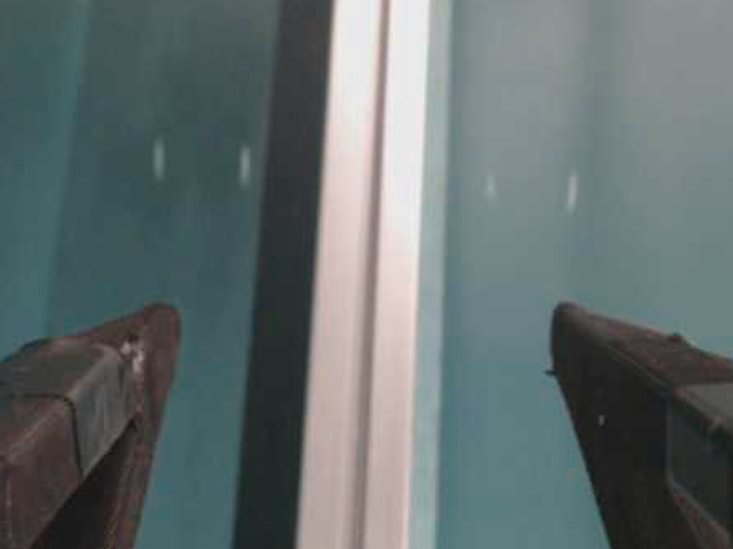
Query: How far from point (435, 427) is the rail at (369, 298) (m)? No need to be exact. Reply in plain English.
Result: About 0.05 m, straight-line.
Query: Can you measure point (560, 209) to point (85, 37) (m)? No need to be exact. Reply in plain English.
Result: I'd say 0.18 m.
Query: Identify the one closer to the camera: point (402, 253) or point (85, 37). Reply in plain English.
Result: The closer one is point (402, 253).
